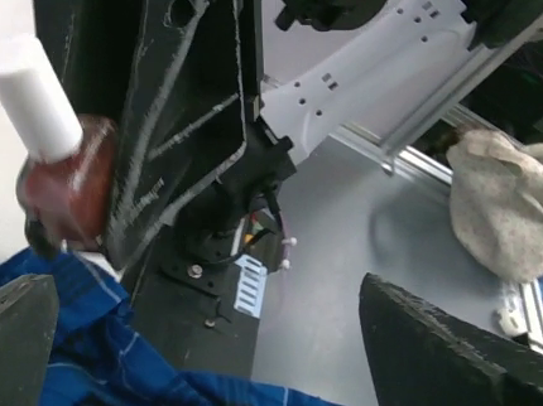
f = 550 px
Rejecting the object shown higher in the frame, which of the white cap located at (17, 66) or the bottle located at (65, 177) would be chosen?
The bottle
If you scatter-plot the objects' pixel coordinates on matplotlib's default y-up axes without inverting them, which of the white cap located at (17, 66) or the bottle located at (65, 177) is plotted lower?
The white cap
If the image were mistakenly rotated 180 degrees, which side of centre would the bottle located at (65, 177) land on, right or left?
Right
